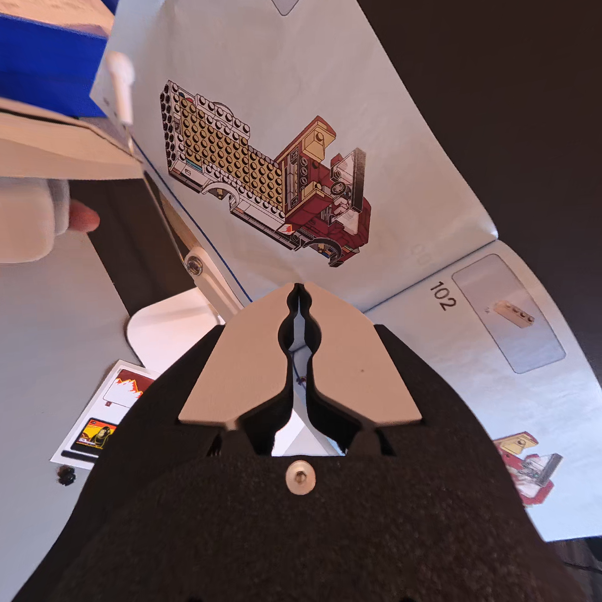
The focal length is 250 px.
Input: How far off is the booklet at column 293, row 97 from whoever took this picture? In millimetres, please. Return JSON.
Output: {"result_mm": 112}
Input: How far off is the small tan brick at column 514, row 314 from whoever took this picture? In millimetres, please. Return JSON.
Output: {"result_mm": 111}
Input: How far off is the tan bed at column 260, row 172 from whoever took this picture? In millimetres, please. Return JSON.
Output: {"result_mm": 125}
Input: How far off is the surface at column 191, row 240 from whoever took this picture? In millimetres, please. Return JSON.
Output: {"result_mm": 154}
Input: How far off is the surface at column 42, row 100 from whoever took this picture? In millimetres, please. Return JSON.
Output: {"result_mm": 262}
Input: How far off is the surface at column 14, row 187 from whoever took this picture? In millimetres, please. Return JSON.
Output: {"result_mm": 95}
